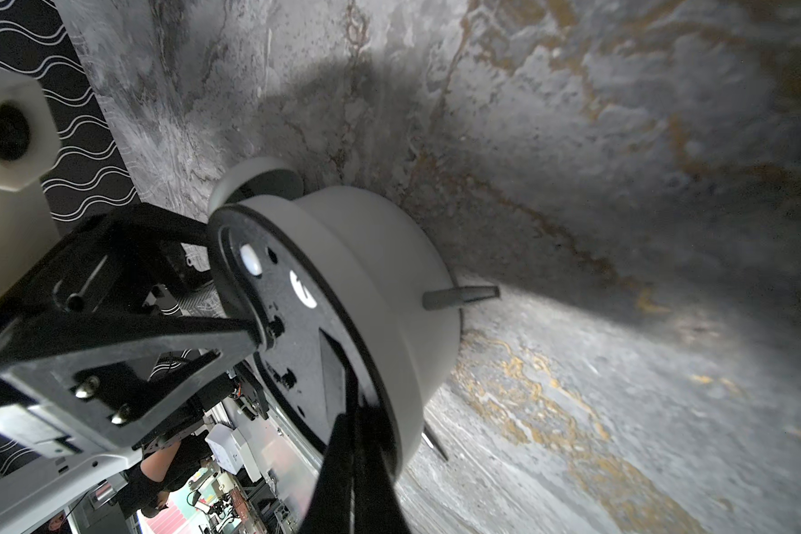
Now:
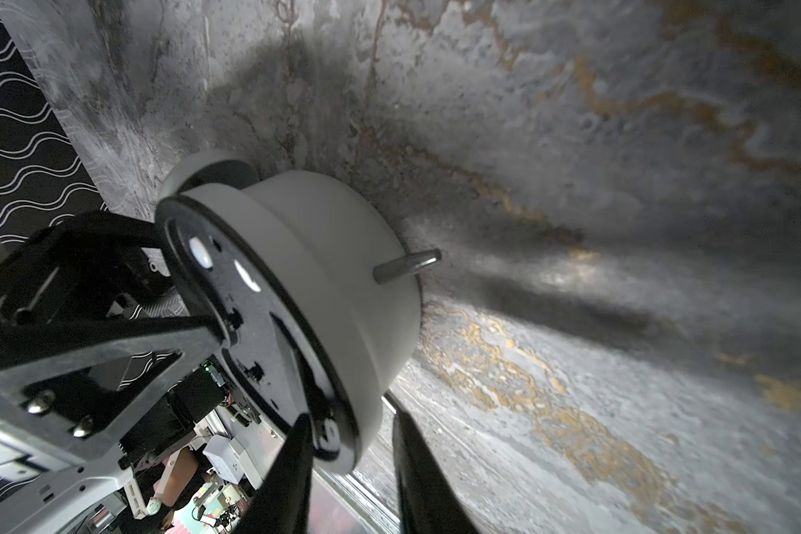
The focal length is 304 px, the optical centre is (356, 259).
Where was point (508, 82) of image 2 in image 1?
[590, 131]
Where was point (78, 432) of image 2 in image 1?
[116, 419]
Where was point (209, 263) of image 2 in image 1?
[258, 271]
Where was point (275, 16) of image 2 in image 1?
[345, 37]
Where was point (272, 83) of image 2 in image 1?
[332, 100]
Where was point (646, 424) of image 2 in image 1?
[697, 485]
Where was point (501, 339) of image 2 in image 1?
[545, 377]
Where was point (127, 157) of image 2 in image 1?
[165, 149]
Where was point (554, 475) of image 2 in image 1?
[584, 519]
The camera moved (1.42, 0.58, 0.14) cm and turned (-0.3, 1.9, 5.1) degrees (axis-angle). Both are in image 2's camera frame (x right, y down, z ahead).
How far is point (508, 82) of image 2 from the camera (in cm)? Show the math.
In image 1: (590, 131)
Lens distortion: small, but non-square pixels can throw off triangulation
Depth by eye ≈ 7.1 cm
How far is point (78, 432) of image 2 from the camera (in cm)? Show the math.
In image 1: (116, 419)
Lens distortion: small, but non-square pixels can throw off triangulation
Depth by eye ≈ 12.3 cm
